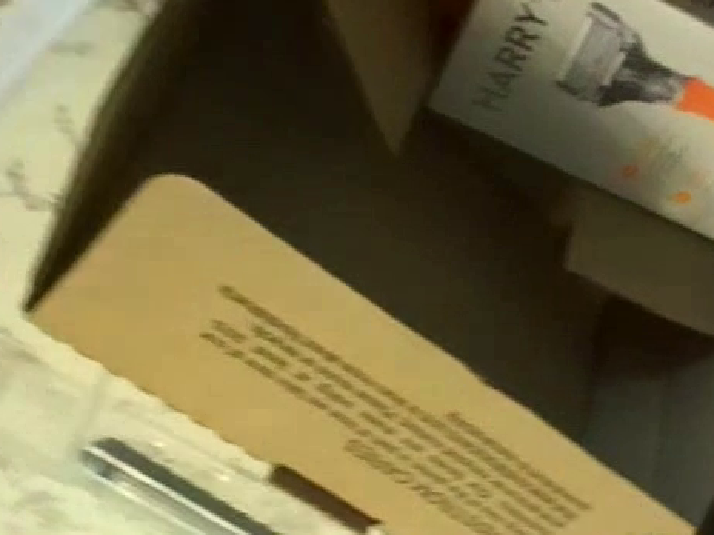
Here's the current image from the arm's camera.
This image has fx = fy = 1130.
Tell me the distance between pixel column 248, row 176 and pixel column 220, row 25. In centimeters, please. Answer: 8.3 cm.
In this picture, how far from the camera is pixel column 250, row 268 (centimeters)? Answer: 40.1 cm.
Depth to pixel column 126, row 349, please. In centimeters, please. Answer: 43.3 cm.
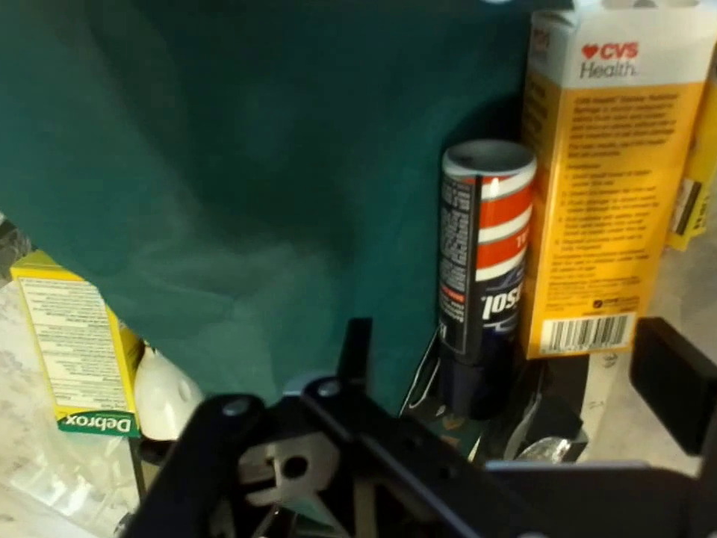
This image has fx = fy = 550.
Tell me the distance between the striped can at column 487, row 246 and the orange box at column 600, row 225. In centimeters, please. Answer: 4.3 cm.
In this picture, how far from the camera is the striped can at column 487, row 246 (centimeters)? Answer: 20.8 cm.
Depth to the orange box at column 600, row 225, please. In centimeters, please. Answer: 20.1 cm.
